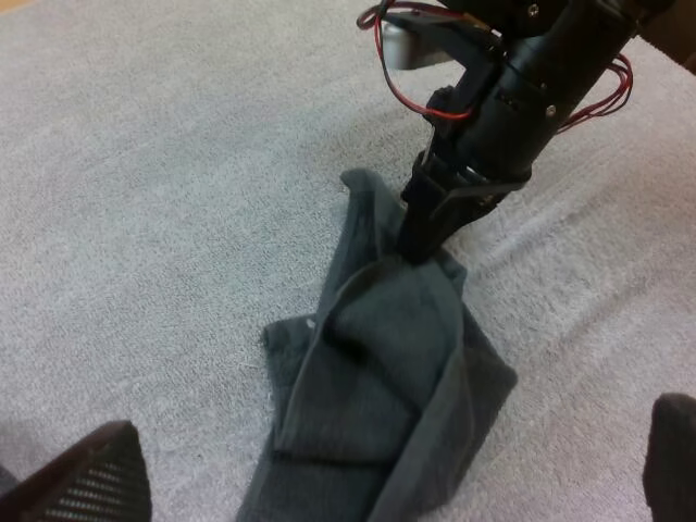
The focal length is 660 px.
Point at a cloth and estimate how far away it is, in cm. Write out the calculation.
Location: (393, 386)
Endpoints: (267, 327), (486, 435)
Size in pixels = √((486 - 267)² + (435 - 327)²) = 244 px
Physical size ≈ 15.2 cm
Distance = focal length × physical size / size in pixels = 660 × 15.2 / 244 = 41.1 cm
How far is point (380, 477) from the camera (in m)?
0.385
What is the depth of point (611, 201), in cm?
52.7
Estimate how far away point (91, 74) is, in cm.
52.6
